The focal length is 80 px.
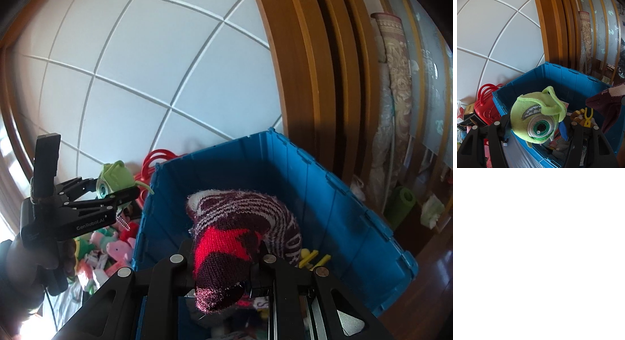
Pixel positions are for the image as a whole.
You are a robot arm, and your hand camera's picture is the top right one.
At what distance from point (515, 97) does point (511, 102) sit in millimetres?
39

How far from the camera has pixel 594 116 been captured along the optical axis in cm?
39.2

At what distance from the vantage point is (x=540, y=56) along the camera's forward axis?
694mm

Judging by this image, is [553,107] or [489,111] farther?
[489,111]

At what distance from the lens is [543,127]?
0.074 metres

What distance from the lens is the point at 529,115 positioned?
7.4 cm

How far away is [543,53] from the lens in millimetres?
705

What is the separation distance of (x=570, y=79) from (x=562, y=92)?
0.129 meters

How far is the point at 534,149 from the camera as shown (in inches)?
5.61

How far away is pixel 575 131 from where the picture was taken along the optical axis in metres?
0.062

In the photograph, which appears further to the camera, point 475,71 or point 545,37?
point 545,37

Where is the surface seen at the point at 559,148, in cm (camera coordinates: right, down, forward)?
(8.3, 26.4, 24.3)

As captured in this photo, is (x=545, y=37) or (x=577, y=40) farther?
(x=577, y=40)

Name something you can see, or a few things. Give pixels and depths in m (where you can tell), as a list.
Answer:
- tissue pack (459, 114)
- red toy suitcase (486, 108): 0.372 m
- brown plush (578, 114): 0.366 m
- black box (470, 121): 0.368 m
- blue bin (561, 77): 0.492 m
- green one-eyed plush (537, 116): 0.073 m

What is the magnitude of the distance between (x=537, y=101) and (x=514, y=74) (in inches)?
23.34

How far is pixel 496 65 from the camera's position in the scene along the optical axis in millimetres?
497

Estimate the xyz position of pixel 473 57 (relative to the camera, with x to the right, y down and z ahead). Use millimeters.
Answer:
(-439, -181, 362)
